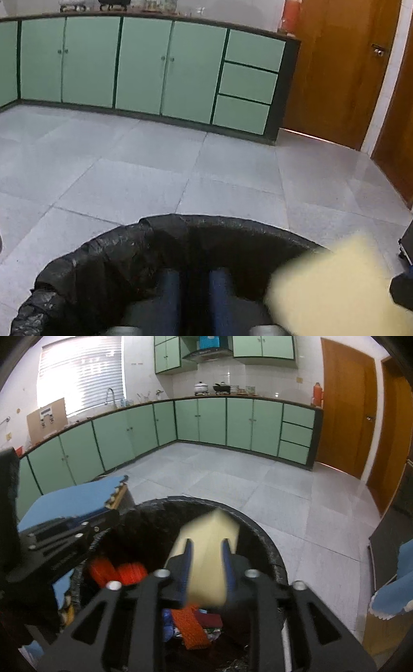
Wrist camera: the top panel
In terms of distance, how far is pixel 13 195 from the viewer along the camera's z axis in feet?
3.464

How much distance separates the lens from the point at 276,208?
1300 mm

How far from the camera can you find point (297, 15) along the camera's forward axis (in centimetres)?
174.4

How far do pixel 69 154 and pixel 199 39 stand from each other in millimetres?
1035

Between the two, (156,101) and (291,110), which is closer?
(156,101)

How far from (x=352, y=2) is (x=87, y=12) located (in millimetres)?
1974

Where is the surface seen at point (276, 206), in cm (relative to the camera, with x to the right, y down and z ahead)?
(32.3, 17.1, 131.8)

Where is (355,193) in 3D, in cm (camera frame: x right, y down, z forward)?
(88.9, 13.4, 160.1)

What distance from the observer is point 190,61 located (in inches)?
70.92

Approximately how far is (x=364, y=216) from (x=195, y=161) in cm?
95.4

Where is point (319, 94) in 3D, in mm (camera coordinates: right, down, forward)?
(919, -613, 2238)

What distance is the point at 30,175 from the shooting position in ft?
3.938

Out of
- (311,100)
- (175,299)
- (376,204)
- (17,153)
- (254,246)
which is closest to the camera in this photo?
(175,299)

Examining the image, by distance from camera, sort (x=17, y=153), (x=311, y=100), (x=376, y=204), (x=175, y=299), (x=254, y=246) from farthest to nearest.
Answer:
(x=311, y=100) > (x=376, y=204) > (x=17, y=153) > (x=254, y=246) > (x=175, y=299)

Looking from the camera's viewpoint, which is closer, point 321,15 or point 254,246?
point 254,246

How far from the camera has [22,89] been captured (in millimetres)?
1996

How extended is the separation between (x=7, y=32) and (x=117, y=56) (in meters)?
0.928

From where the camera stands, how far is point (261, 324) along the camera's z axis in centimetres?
7.7

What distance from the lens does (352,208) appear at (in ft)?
4.713

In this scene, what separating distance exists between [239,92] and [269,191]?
2.429ft

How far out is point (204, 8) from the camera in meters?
2.068

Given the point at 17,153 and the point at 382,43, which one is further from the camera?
the point at 382,43

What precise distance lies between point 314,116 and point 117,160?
5.418 feet
